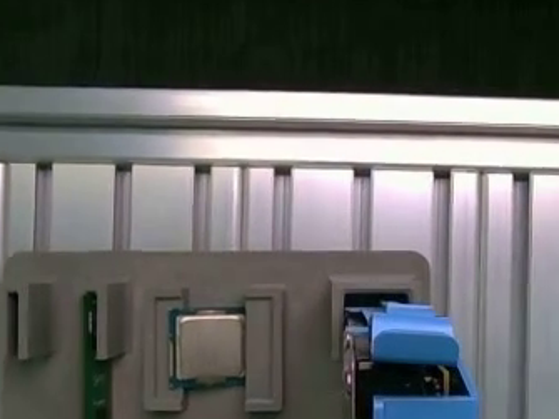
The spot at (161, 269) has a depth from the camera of 12.7 inches.
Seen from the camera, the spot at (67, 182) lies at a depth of 13.5 inches.
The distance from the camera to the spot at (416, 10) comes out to 45.4 inches.
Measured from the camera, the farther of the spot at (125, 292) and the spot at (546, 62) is the spot at (546, 62).
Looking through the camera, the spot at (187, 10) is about 46.9 inches away.
